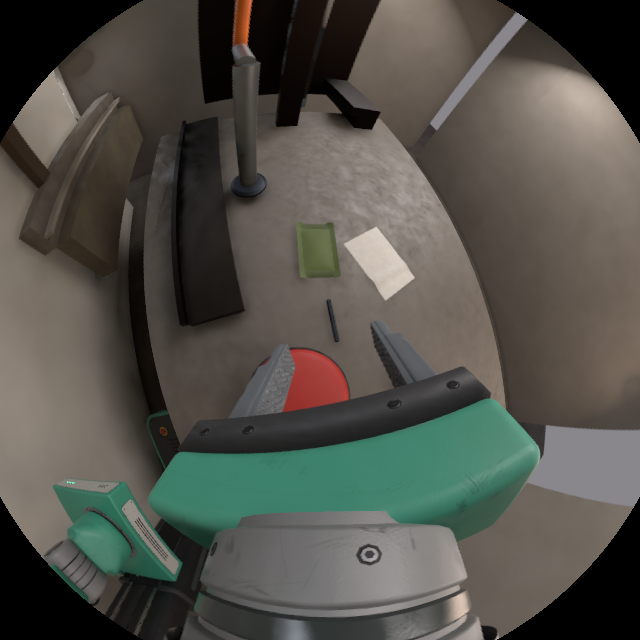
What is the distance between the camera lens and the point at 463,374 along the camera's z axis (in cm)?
6.3

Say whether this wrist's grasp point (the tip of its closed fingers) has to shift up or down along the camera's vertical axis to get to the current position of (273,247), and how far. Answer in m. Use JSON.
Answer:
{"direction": "up", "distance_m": 0.214}

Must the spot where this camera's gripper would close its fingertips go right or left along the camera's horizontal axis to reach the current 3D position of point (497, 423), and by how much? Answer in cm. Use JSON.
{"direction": "right", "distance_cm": 3.5}

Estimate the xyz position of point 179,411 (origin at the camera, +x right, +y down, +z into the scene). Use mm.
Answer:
(-343, 224, 431)

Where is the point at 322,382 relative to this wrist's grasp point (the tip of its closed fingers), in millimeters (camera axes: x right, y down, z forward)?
(-5, 99, 229)

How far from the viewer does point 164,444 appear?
0.805 m

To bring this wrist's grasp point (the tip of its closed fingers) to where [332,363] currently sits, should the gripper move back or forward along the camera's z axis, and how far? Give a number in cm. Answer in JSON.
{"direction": "forward", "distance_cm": 24.7}

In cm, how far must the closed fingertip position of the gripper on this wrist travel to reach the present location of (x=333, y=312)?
37.4

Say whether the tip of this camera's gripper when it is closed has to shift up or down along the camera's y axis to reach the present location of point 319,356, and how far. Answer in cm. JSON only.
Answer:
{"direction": "down", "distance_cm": 4.9}

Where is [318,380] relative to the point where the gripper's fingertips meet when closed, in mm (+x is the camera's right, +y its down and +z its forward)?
(-12, 94, 228)

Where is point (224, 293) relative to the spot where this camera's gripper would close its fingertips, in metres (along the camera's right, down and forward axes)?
(-0.234, -0.084, 0.298)

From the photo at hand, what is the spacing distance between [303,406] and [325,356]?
0.356 ft

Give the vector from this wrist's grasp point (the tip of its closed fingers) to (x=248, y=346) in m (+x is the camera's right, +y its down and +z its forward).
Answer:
(-0.178, 0.040, 0.313)

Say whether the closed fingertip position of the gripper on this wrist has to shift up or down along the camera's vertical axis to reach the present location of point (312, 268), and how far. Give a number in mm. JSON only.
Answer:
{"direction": "up", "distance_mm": 155}

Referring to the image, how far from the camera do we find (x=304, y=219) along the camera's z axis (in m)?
0.588

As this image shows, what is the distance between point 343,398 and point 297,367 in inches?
4.38

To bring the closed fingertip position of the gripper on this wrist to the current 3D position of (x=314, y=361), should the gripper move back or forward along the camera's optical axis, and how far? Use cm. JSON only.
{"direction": "forward", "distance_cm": 23.3}

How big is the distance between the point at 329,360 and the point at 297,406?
0.110m

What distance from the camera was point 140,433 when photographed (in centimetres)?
83.1

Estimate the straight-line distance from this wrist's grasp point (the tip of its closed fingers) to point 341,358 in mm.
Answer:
364
